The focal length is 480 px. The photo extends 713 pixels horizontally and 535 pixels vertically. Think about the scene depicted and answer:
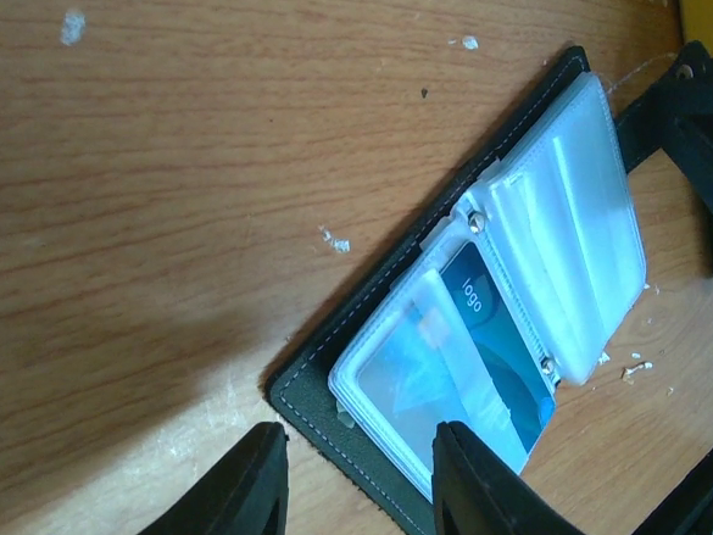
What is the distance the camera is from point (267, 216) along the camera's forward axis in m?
0.110

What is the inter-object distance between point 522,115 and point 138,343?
0.431 ft

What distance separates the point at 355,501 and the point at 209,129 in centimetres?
11.0

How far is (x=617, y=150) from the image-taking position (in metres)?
0.173

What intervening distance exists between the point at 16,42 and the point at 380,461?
128 mm

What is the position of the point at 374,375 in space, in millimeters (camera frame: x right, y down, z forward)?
(5, 28, 124)

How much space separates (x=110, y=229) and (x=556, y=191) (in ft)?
0.427

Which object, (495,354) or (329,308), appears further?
(495,354)

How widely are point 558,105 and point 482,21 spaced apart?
0.125ft

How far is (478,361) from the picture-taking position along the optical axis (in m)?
0.145

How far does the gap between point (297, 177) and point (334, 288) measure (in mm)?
30

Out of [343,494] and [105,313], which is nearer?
[105,313]

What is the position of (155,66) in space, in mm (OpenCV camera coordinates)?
(-39, -39, 92)

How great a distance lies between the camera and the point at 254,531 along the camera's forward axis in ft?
0.241

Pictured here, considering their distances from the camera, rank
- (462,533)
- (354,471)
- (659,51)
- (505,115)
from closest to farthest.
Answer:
1. (462,533)
2. (354,471)
3. (505,115)
4. (659,51)

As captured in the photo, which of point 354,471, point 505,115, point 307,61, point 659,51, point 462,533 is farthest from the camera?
point 659,51

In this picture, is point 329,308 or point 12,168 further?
point 329,308

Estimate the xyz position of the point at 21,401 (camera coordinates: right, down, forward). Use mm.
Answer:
(-62, 25, 86)

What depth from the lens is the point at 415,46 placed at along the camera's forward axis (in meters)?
0.129

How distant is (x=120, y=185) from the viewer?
0.091 m

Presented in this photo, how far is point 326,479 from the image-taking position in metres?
0.132

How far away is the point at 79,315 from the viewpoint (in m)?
0.090

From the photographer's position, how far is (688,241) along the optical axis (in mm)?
258
